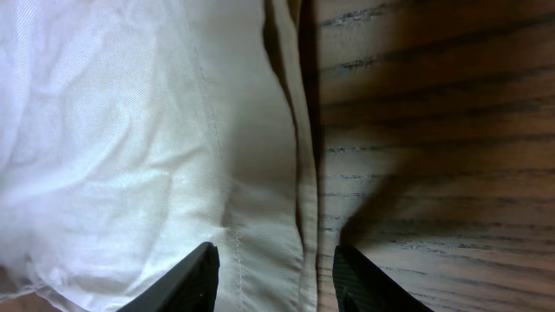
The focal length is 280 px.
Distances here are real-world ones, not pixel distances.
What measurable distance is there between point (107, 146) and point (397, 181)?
11.9cm

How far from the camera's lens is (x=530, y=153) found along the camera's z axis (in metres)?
0.065

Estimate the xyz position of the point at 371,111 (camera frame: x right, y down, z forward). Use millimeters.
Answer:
(26, -12, 76)

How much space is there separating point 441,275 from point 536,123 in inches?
2.15

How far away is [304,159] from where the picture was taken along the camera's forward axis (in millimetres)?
94

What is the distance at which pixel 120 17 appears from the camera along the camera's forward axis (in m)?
0.092

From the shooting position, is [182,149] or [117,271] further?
[117,271]

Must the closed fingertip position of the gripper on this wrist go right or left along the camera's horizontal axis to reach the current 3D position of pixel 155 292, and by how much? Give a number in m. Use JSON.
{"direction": "left", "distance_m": 0.026}

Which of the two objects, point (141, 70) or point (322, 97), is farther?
point (141, 70)

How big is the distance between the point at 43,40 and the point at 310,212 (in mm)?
123

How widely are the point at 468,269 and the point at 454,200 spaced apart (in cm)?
2.6

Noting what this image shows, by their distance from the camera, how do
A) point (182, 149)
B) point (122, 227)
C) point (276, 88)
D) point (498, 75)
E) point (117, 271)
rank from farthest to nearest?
point (117, 271)
point (122, 227)
point (182, 149)
point (276, 88)
point (498, 75)

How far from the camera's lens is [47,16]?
101mm

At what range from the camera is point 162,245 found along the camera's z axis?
14.7cm

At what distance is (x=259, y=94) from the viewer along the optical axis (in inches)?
3.52

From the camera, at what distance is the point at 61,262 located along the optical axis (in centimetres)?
19.9

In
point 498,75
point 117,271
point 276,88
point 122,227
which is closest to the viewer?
point 498,75

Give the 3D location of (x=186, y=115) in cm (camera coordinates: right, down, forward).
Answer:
(-3.2, -1.4, 10.1)

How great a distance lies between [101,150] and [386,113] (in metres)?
0.122

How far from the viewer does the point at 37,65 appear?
0.387 feet

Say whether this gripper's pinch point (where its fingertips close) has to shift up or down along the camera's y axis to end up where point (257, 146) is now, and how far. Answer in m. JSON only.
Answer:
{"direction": "up", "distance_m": 0.038}

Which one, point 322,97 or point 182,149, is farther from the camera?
point 182,149

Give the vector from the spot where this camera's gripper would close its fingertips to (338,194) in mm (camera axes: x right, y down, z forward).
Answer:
(22, -21, 0)

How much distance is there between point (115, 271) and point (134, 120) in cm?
12.0

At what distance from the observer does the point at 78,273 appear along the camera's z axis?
0.651 feet

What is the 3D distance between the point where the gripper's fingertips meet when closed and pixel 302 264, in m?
0.026

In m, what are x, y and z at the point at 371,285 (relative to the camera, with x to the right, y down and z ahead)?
(0.022, 0.030, 0.064)
